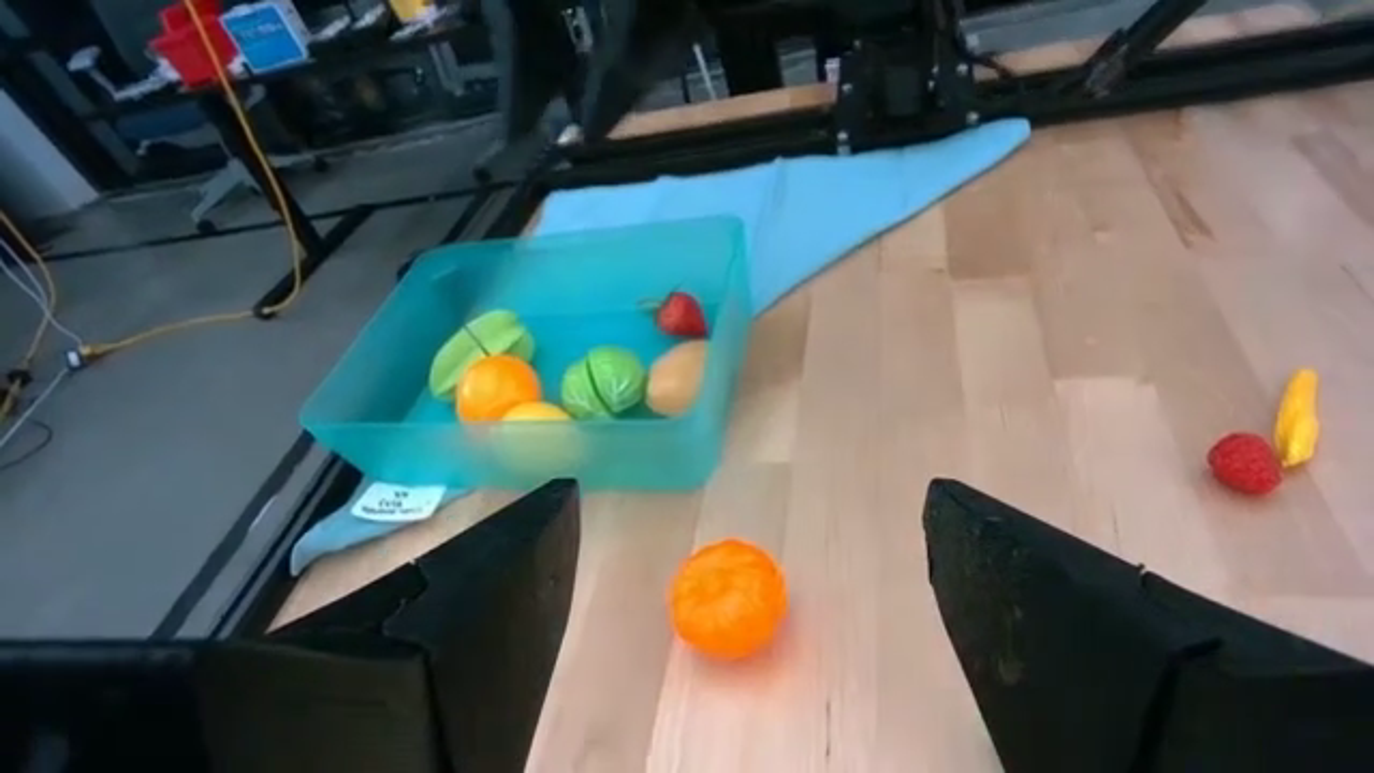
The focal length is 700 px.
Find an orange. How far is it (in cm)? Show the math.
Position in the image: (726, 595)
Edges: (729, 540), (729, 662)
Size in pixels = 662 − 540 = 122 px
Physical size ≈ 5.1 cm
Depth = focal length × physical size / size in pixels = 700 × 5.1 / 122 = 29.3 cm
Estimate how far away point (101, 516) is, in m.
1.947
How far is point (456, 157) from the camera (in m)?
3.274
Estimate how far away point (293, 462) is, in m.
1.896
